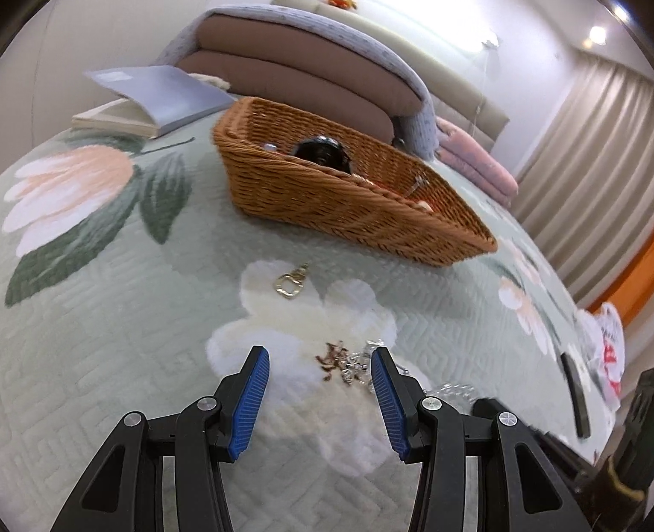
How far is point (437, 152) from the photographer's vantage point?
1.22 m

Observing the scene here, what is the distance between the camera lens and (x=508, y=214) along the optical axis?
128.9 centimetres

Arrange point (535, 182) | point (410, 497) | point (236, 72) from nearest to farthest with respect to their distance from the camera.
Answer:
1. point (410, 497)
2. point (236, 72)
3. point (535, 182)

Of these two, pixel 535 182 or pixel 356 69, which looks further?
pixel 535 182

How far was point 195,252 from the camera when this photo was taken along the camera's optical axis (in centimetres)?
15.1

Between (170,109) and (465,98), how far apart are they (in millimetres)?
1944

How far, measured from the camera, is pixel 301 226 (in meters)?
0.21

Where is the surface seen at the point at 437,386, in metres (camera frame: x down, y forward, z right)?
(0.082, 0.158, 0.077)

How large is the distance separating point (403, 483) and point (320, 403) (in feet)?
0.22

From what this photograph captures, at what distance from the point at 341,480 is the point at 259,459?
41mm

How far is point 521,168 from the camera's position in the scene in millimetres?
1801

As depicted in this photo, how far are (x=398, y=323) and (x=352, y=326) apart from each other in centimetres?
4.4

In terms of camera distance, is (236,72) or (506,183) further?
(506,183)

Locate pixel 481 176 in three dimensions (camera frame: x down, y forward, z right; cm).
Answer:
(-51.4, 124.1, 86.5)

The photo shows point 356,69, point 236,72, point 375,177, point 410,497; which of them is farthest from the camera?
point 356,69

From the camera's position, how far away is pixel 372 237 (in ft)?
0.76

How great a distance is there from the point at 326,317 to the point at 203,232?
3.95 inches

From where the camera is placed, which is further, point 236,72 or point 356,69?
point 356,69

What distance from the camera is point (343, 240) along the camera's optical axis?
228mm

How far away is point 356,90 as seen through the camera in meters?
0.58

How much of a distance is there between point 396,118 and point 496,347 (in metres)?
0.74

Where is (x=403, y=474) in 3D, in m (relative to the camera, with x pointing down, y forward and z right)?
(0.110, 0.104, 0.042)

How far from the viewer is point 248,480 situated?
7.9 cm
